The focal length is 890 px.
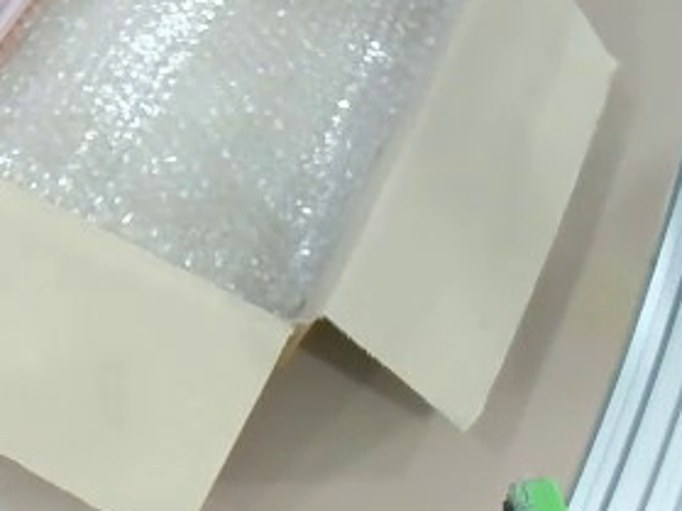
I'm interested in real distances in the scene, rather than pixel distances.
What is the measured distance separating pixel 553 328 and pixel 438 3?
200 millimetres

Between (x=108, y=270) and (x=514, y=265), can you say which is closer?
(x=108, y=270)

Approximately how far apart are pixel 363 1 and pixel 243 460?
10.83 inches

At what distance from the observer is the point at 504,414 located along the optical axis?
47.7cm

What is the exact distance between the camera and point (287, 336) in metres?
0.37

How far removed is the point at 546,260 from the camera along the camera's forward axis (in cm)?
50.7

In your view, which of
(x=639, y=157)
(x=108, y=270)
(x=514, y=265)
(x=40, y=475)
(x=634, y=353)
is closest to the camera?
(x=108, y=270)

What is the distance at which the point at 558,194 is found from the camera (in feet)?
1.53

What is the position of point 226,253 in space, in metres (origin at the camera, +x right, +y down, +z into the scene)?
(-0.060, -0.001, 0.464)

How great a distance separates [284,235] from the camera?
18.59 inches

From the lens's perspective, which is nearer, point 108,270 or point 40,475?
point 108,270

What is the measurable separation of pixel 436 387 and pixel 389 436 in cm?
6.6

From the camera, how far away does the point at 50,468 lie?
1.305 feet

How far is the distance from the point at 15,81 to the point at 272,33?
0.500 ft

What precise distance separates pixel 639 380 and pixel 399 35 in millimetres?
329

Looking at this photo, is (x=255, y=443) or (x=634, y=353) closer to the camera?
(x=255, y=443)

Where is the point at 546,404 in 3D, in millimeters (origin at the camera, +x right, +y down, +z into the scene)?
(116, 82, 483)

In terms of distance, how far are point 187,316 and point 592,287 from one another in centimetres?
25.4

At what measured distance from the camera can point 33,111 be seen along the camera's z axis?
0.47 metres

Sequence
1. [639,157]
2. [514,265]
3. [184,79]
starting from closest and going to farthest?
[514,265] < [184,79] < [639,157]

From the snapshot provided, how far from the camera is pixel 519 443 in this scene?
0.47 meters

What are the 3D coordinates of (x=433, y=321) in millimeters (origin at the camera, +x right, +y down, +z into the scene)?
(43, 30, 405)

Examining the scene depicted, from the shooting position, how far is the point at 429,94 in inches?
15.72
